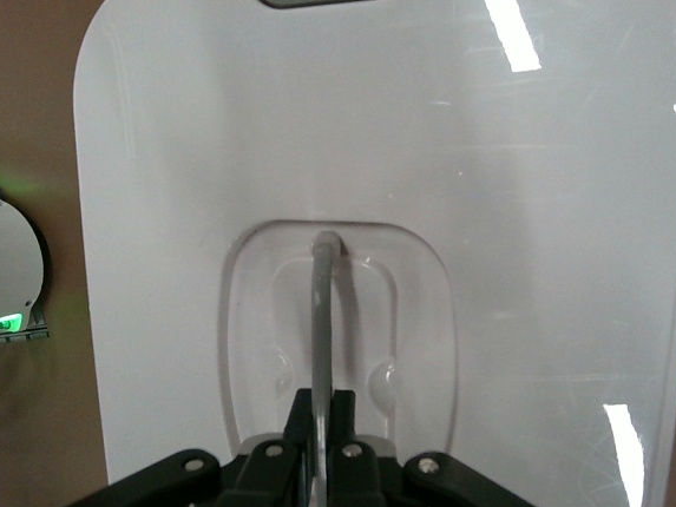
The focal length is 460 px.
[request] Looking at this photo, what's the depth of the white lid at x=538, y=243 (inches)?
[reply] 6.3 inches from the camera.
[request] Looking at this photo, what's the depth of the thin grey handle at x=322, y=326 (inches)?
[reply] 5.3 inches from the camera.
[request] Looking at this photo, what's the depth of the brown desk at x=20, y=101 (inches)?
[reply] 20.7 inches from the camera.
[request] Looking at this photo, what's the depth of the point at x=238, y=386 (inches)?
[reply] 6.9 inches from the camera.
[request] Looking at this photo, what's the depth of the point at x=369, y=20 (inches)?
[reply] 5.9 inches from the camera.
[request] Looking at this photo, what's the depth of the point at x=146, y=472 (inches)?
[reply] 4.2 inches from the camera.
